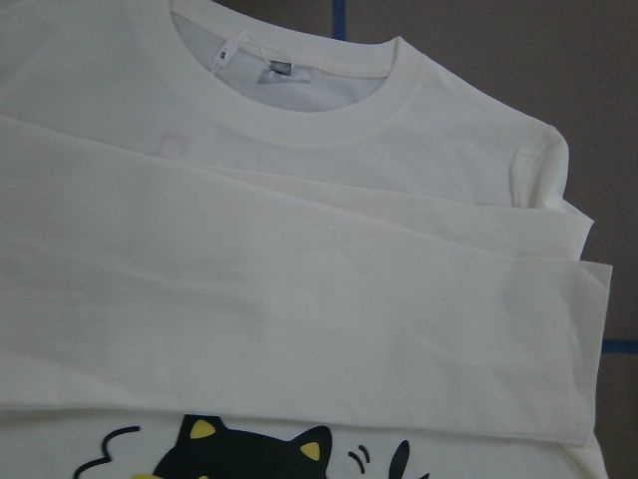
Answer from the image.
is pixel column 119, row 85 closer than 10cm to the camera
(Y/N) N
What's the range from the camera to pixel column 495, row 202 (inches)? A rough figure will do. 13in
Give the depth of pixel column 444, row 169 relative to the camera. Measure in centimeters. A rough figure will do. 33cm
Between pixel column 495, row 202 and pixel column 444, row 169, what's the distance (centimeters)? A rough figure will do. 5cm
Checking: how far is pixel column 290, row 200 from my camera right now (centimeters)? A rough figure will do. 29cm
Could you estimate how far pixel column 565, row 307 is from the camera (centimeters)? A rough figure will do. 32cm
